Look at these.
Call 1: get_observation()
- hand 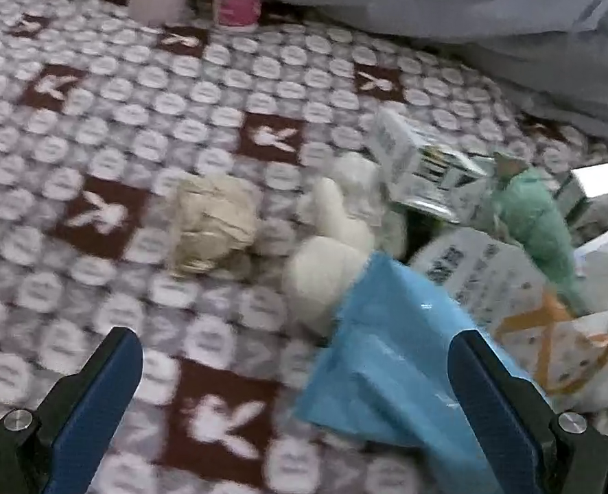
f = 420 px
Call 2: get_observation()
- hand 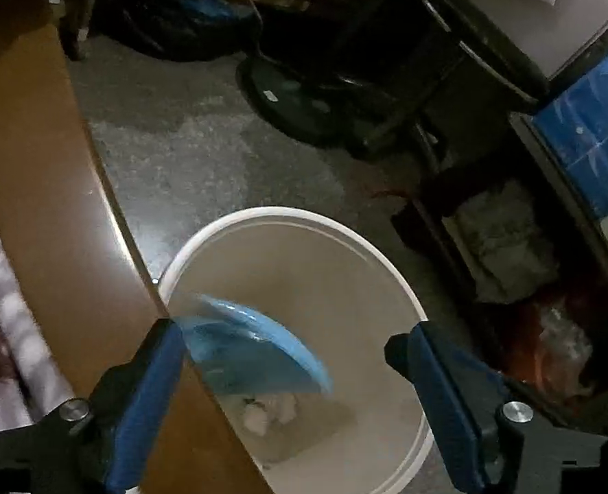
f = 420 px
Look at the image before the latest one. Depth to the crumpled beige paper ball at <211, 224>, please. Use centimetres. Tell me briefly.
Estimated at 21.7 cm.

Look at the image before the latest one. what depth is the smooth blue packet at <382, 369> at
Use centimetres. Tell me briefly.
Somewhere near 17.3 cm.

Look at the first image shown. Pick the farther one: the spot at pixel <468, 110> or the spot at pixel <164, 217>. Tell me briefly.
Probably the spot at pixel <468, 110>.

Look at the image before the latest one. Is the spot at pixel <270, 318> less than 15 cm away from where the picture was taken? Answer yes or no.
No.

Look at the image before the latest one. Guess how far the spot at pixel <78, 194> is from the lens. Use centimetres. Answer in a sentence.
It's roughly 24.5 cm from the lens.

